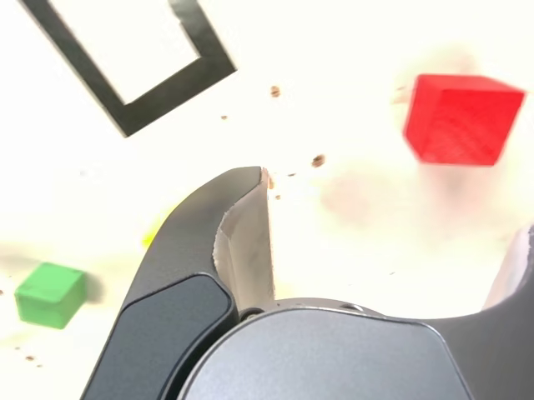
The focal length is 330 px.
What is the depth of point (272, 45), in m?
0.193
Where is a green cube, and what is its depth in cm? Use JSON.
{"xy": [52, 293], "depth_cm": 28.3}
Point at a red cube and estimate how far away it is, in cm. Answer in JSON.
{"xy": [462, 116], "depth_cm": 16.1}
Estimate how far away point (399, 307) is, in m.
0.290
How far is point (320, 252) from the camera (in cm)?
26.9
